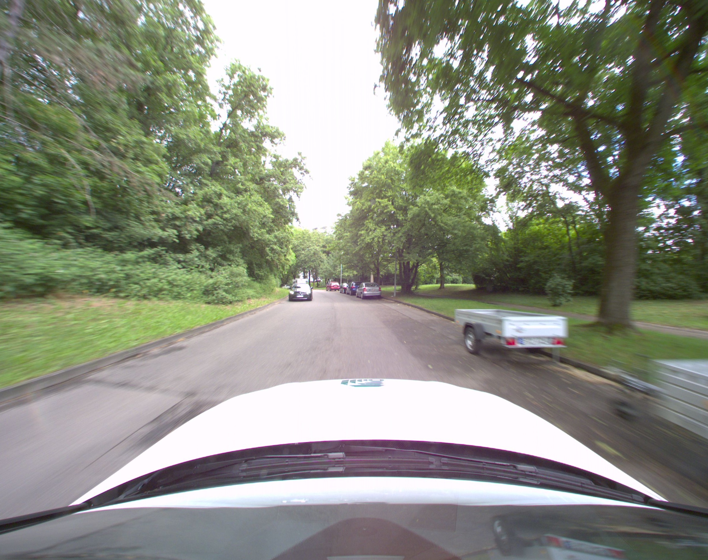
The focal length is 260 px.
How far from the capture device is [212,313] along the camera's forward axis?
10.0 m

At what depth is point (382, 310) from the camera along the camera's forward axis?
13333 mm

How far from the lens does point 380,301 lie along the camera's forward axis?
1955 centimetres

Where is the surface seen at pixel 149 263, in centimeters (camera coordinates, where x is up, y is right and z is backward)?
(66, -951, -1205)

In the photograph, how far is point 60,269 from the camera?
22.5 feet

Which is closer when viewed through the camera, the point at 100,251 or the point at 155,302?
the point at 155,302

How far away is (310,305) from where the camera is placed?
16770mm

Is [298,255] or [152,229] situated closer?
[152,229]

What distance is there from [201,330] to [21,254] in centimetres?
458

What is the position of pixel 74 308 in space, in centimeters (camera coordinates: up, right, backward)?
(-73, -715, -667)

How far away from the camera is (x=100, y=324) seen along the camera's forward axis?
628 centimetres

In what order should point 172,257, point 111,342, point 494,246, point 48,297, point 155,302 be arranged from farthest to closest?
point 494,246, point 172,257, point 155,302, point 48,297, point 111,342

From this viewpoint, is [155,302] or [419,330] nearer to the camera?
[419,330]

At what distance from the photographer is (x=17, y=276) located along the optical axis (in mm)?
6154

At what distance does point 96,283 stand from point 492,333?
11125 millimetres

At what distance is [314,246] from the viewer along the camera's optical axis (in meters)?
70.4

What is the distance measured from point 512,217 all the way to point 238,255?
21724mm

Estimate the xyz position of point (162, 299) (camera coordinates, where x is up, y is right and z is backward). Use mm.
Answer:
(-768, -7469, -10069)

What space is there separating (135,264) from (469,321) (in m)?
11.8

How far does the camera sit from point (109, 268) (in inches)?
327

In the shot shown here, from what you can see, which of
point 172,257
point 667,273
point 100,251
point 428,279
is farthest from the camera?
point 428,279

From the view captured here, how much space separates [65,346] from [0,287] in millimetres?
2884

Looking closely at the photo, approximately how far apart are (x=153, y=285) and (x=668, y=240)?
88.7 ft
